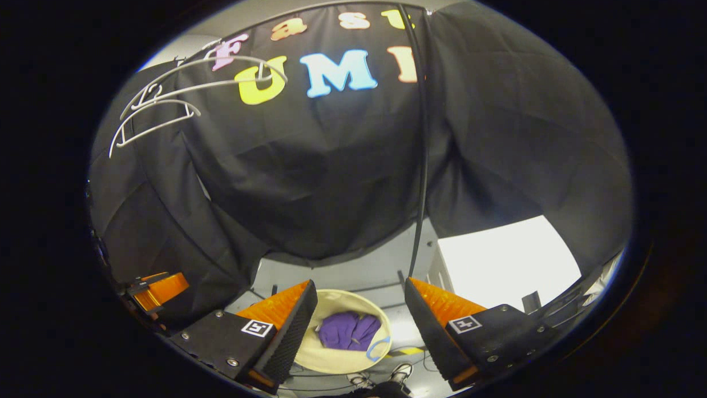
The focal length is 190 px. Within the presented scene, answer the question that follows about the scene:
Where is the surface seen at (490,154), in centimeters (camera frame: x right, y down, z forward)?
(65.4, -24.6, 67.3)

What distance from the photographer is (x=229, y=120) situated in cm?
73.2

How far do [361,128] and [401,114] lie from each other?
0.742 ft

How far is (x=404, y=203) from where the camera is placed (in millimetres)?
1090

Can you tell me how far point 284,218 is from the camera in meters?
0.996

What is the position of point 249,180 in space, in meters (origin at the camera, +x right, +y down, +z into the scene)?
(-0.558, -0.112, 0.860)

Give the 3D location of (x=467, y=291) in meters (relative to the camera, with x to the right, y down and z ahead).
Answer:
(0.258, 0.238, 0.306)

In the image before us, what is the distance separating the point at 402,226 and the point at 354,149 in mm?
642

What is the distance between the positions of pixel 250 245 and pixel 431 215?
1.304m

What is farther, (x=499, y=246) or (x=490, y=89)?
(x=490, y=89)

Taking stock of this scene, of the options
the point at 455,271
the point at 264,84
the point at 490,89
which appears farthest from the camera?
the point at 264,84

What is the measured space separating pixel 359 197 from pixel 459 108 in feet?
2.585

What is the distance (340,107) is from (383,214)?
724 mm

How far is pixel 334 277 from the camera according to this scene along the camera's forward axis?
98.4cm

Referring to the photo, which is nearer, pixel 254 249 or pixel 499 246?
pixel 499 246

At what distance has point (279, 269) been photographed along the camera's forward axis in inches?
45.39

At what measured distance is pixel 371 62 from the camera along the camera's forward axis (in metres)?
0.678

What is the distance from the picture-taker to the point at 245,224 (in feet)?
3.386

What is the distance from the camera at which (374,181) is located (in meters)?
0.967

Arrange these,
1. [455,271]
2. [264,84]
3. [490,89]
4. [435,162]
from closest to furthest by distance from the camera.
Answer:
[455,271], [490,89], [264,84], [435,162]

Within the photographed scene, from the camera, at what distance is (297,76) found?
68.9cm

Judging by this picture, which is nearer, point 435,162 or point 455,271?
point 455,271

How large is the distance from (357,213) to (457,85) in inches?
39.15
